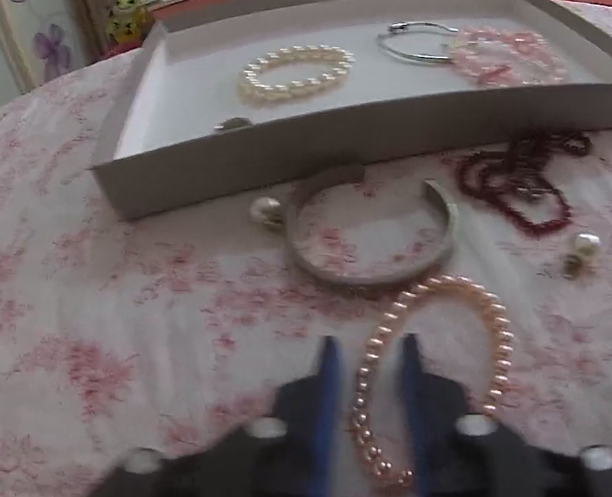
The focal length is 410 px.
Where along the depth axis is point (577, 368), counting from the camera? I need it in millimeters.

110

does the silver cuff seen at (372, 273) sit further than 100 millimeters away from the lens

Yes.

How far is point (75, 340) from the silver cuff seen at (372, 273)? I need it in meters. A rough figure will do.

0.12

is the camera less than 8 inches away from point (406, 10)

No.

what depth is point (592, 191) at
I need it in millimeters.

158

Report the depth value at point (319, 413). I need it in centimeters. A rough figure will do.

9

